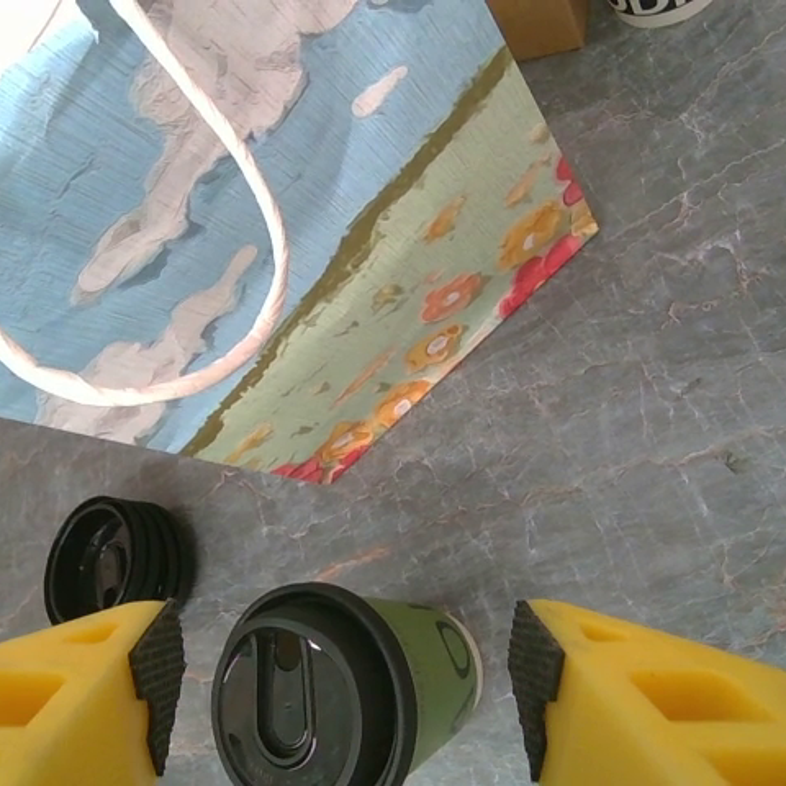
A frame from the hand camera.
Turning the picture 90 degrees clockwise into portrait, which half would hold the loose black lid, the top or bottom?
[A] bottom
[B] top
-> B
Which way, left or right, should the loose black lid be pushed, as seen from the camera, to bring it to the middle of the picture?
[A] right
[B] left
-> A
